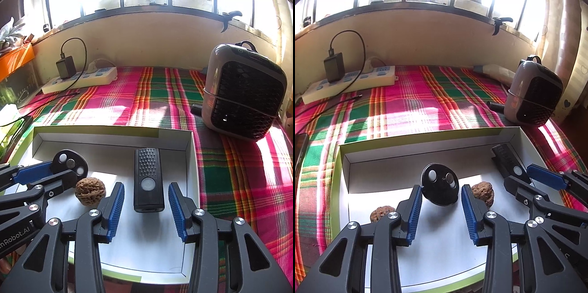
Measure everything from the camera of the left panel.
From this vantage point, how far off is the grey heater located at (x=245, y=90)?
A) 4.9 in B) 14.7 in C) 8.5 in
A)
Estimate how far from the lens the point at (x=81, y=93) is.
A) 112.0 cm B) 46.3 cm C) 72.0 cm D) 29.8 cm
D)
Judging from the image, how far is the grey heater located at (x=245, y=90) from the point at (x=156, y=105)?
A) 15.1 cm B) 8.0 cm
A)
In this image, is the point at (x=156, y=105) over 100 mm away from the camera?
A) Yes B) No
A)
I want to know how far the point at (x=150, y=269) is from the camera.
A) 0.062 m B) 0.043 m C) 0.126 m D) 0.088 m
D)
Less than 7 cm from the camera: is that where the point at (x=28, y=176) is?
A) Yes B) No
B)
